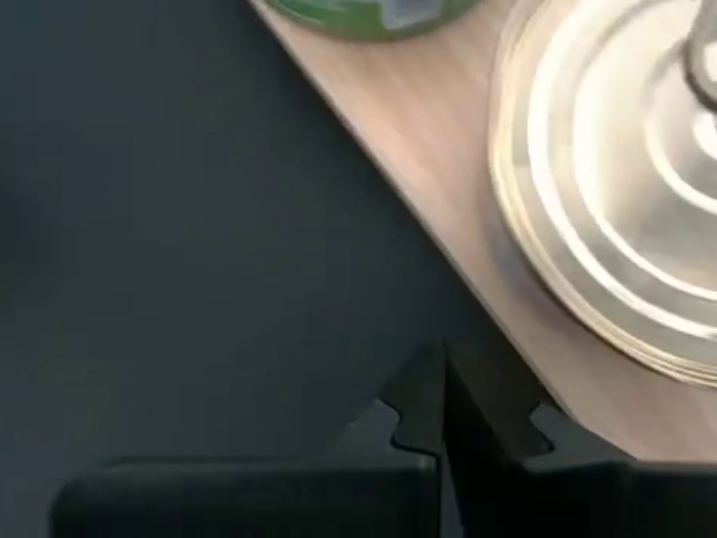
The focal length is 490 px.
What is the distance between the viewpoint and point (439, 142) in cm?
12.4

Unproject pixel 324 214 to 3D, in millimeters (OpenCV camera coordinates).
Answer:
(-11, -19, 173)

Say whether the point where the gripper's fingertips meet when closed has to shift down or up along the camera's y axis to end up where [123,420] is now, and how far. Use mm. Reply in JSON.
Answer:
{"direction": "down", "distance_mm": 34}

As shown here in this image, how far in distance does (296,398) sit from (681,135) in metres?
0.135

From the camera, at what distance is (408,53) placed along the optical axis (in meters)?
0.127

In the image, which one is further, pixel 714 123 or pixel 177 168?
pixel 177 168

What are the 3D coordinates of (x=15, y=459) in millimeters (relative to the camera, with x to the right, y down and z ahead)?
(-119, 66, 177)

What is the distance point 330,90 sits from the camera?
0.425 ft

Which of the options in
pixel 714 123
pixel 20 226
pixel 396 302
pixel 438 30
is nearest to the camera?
pixel 714 123

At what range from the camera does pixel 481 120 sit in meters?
0.123

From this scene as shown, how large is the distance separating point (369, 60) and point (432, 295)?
77mm

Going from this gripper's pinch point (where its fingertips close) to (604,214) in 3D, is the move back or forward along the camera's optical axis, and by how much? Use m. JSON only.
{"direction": "back", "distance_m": 0.027}

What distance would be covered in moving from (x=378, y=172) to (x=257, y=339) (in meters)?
0.072

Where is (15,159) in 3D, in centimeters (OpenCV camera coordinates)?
(-12.8, -4.1, 19.2)

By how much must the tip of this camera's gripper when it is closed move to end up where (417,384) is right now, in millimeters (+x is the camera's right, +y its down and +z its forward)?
(-10, 0, -29)

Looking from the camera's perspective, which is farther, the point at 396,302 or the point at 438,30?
the point at 396,302

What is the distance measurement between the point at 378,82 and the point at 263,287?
0.268 ft

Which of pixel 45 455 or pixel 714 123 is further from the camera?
pixel 45 455

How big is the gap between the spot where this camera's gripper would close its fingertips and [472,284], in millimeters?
23

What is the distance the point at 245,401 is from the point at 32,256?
0.096 m

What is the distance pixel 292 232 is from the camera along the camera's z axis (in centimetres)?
17.4

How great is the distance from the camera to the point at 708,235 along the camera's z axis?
0.253ft

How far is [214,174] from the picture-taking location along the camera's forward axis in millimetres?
181

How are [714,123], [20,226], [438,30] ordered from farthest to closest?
[20,226] > [438,30] > [714,123]

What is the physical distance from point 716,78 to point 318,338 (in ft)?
0.428

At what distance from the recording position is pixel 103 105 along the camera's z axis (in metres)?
0.190

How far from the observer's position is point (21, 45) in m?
0.197
